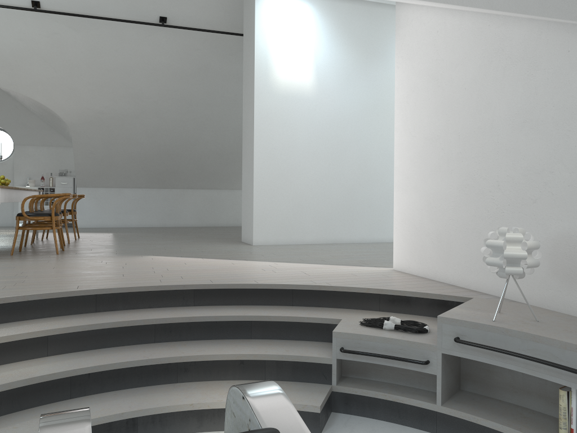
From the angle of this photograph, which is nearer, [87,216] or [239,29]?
[239,29]

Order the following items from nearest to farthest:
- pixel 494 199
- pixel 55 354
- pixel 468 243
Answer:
pixel 55 354
pixel 494 199
pixel 468 243

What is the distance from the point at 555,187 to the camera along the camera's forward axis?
3078 mm

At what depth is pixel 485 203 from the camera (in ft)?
12.0

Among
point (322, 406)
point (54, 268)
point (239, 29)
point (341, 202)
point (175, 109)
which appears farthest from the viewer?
point (175, 109)

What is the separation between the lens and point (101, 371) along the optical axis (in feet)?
10.00

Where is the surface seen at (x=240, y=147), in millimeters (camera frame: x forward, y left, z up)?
(11189, 1079, 1198)

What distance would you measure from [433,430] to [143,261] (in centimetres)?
348

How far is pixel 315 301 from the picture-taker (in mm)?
3939

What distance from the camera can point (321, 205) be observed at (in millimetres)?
7671

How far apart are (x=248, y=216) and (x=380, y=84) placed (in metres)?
2.97

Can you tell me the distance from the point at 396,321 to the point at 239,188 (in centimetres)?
931

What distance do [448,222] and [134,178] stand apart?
345 inches

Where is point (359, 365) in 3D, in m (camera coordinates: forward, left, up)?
(3.35, -0.48, -1.10)

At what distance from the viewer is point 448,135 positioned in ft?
13.4

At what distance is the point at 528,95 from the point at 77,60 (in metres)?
7.60

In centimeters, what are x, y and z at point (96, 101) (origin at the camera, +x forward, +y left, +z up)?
(937, 361, 188)

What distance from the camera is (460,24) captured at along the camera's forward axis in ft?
12.9

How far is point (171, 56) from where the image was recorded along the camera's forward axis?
886cm

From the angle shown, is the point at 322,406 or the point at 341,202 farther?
the point at 341,202

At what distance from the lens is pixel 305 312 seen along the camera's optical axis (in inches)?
147

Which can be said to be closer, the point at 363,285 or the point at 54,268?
the point at 363,285

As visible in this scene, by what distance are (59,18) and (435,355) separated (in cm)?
769
